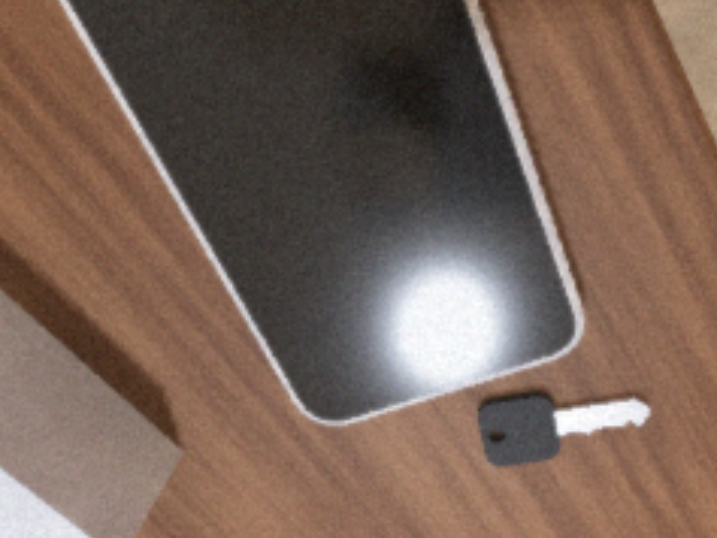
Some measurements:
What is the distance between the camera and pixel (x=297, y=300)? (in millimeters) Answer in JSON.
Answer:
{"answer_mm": 192}
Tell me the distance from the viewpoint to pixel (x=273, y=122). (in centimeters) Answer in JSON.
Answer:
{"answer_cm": 17.8}
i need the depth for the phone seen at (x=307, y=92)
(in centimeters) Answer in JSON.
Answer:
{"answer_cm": 17.4}
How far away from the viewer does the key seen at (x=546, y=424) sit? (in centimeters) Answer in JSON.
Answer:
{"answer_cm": 20.1}
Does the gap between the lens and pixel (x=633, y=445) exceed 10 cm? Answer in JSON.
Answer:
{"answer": true}
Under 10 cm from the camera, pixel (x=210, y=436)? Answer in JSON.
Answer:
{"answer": false}
